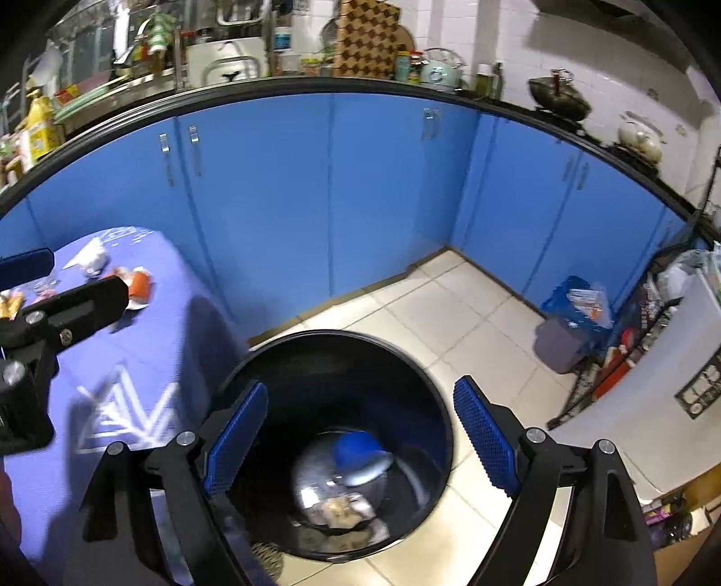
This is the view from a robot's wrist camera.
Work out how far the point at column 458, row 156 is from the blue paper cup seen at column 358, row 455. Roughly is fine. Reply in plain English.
Best guess: 1.09 m.
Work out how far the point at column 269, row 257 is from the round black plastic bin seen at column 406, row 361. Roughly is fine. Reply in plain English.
Best guess: 0.59 m.
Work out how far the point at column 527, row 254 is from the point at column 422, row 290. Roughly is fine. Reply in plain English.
Best guess: 0.50 m.
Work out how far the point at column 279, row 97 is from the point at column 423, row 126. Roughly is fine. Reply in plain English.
Best guess: 0.49 m.
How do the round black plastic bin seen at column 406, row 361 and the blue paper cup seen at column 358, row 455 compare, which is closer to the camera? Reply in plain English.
The round black plastic bin is nearer the lens.
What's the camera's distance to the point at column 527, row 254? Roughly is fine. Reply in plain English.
About 1.02 m from the camera.
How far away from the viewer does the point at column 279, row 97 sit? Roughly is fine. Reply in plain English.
Close to 0.46 m.
